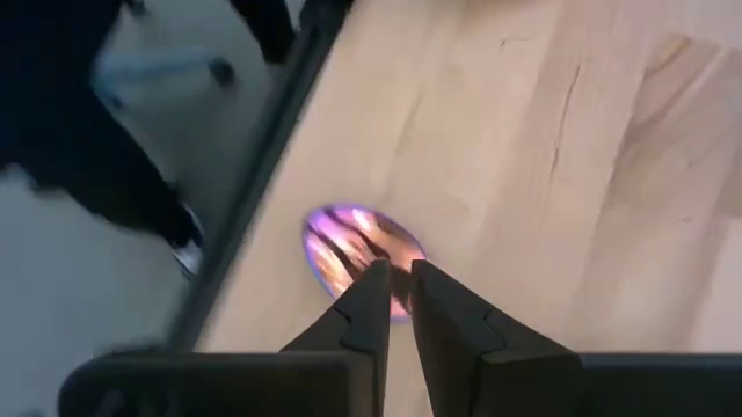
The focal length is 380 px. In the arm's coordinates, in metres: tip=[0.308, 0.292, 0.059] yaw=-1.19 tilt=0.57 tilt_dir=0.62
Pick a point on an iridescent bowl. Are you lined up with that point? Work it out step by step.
Iridescent bowl: pixel (359, 246)
Going straight down, the gripper lands at: (412, 277)
Offset right in the picture ≈ -0.022 m
Offset up in the picture ≈ 0.013 m
Picture right, in the arm's axes = (cos(yaw), sin(yaw)) = (cos(-1.19), sin(-1.19)) = (0.372, -0.928)
Picture up, in the arm's axes = (-sin(yaw), cos(yaw)) = (0.928, 0.372)
Move = offset right × picture right + offset up × picture up = -0.022 × (0.372, -0.928) + 0.013 × (0.928, 0.372) = (0.004, 0.025) m
Goal = tip + move = (0.308, 0.292) + (0.004, 0.025) = (0.312, 0.317) m
Distance to move = √(0.004² + 0.025²) = 0.025 m
Lined up (within 0.02 m)? 0.025 ≥ 0.02, so no
